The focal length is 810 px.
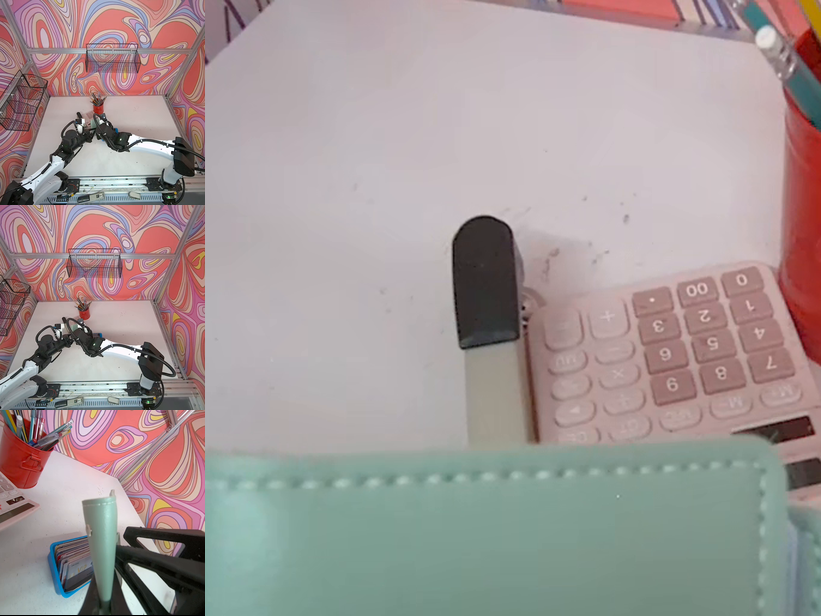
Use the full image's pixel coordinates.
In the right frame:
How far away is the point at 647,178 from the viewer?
46.0cm

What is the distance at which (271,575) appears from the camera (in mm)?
86

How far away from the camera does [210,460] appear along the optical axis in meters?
0.088

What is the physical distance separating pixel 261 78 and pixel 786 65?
1.428ft

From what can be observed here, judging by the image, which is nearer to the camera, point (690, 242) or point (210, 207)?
point (690, 242)

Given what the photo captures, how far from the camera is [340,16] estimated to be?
25.10 inches

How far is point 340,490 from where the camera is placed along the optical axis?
0.284ft

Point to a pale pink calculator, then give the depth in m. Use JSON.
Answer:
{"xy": [673, 353], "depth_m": 0.346}

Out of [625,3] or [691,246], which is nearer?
[691,246]

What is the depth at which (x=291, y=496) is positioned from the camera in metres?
0.086

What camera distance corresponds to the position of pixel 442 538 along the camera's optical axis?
0.087 meters

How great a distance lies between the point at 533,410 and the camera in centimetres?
34.1

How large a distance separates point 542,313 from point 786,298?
0.376 ft

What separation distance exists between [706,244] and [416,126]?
0.207 metres

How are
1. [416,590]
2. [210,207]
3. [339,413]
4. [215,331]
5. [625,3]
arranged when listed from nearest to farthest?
[416,590]
[339,413]
[215,331]
[210,207]
[625,3]

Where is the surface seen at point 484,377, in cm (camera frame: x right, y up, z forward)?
(-0.9, -2.8, 33.4)

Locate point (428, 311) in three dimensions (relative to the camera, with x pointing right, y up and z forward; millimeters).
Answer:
(-39, -4, 433)

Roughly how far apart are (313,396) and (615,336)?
0.151m
